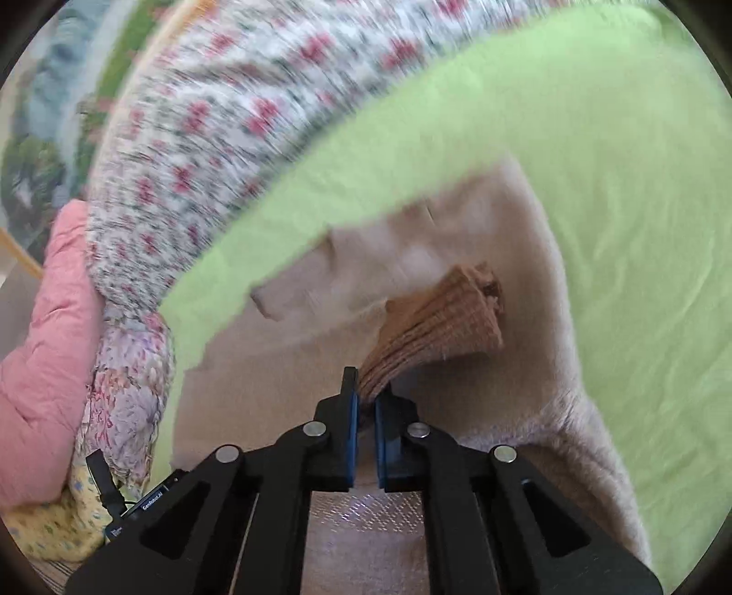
viewer distance to the surface at (172, 408) ... 0.442 meters
the surface at (331, 221) compared to the darker brown ribbed sleeve cuff at (439, 330), nearer ... the darker brown ribbed sleeve cuff at (439, 330)
the surface at (405, 200) to the surface at (563, 288) depth separation ... 0.157 meters
estimated depth of the surface at (389, 200) ... 0.279 meters
depth at the surface at (481, 250) ... 0.153 meters
